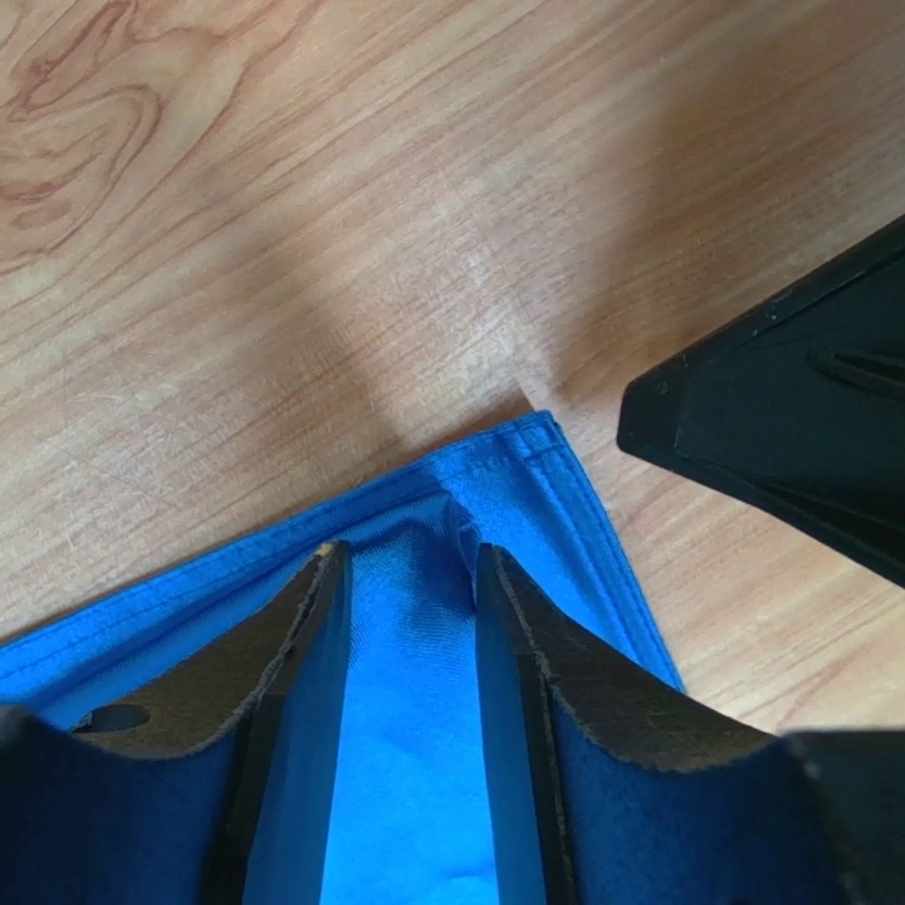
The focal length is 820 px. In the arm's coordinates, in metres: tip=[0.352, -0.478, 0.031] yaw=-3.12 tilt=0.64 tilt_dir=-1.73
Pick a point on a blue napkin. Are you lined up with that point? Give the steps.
Blue napkin: pixel (498, 492)
Going straight down, the gripper lands at: (406, 543)
Gap right in the picture ~ 0.018 m
Gap up in the picture ~ 0.011 m
Picture right, in the arm's axes = (cos(yaw), sin(yaw)) = (cos(-3.12), sin(-3.12)) = (-1.000, -0.022)
Picture up, in the arm's axes = (-sin(yaw), cos(yaw)) = (0.022, -1.000)
Move = gap right * picture right + gap up * picture up = 0.018 * (-1.000, -0.022) + 0.011 * (0.022, -1.000) = (-0.018, -0.011) m
Goal = tip + move = (0.352, -0.478) + (-0.018, -0.011) = (0.334, -0.489) m
Length of the move = sqrt((-0.018)**2 + (-0.011)**2) = 0.021 m
Lined up (within 0.02 m)? 0.021 >= 0.02, so no
